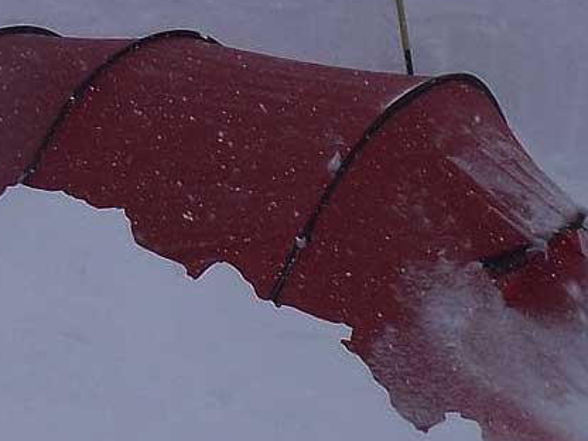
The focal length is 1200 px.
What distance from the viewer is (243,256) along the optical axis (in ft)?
17.6

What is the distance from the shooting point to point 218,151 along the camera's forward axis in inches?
221

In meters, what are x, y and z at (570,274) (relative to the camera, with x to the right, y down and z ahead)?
(1.26, 0.25, 5.56)

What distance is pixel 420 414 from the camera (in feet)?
16.5

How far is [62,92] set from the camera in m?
6.13

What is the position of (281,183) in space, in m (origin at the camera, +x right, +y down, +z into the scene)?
(-0.06, -0.17, 5.48)

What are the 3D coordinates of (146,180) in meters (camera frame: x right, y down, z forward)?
(-0.70, -0.19, 5.65)

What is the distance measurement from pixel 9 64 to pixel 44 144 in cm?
77

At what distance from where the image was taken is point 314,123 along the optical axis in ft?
18.4

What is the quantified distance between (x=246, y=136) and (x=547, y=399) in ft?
5.89

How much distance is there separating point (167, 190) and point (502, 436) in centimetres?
186

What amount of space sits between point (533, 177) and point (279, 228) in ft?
4.33

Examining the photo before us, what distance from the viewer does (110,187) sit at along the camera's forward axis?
5.70m

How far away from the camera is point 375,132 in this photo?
5.52 meters

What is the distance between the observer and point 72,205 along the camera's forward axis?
4.89 metres

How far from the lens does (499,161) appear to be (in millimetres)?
5717
